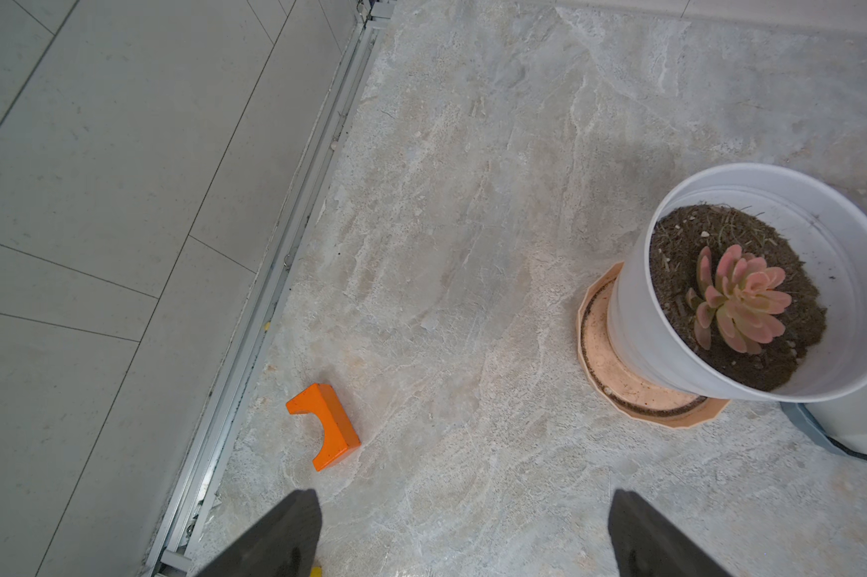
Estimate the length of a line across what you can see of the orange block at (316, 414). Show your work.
Real size ≈ 5.9 cm
Endpoints: (304, 390), (340, 459)
Apparent size = √((340 - 304)² + (459 - 390)²) = 78 px
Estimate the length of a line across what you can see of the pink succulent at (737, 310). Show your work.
Real size ≈ 5.5 cm
Endpoints: (734, 349), (743, 253)
Apparent size = √((743 - 734)² + (349 - 253)²) = 96 px
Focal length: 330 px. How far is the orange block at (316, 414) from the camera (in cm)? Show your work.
Depth = focal length × real size / apparent size = 330 × 5.9 / 78 = 25.0 cm
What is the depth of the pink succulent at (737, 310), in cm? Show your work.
Depth = focal length × real size / apparent size = 330 × 5.5 / 96 = 18.9 cm
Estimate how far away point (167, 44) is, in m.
0.25
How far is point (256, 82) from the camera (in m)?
0.33
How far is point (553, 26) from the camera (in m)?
0.39
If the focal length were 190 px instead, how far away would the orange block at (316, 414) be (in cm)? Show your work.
Depth = focal length × real size / apparent size = 190 × 5.9 / 78 = 14.4 cm
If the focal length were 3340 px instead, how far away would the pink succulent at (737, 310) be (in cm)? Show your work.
Depth = focal length × real size / apparent size = 3340 × 5.5 / 96 = 191.4 cm
